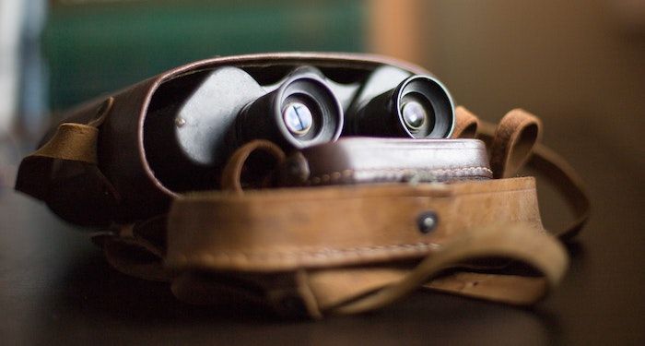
Input: How far are the binocular barrel at (293, 113) and the spot at (428, 112) from each other? Round it.
Output: 8 centimetres.
Input: What's the camera's distance to the binocular barrel at (293, 113)? Round it.
Output: 57 centimetres.
Input: Could you check which is nearer to the camera, the strap loop at (513, 142) or the leather binocular case at (306, 186)?
Output: The leather binocular case.
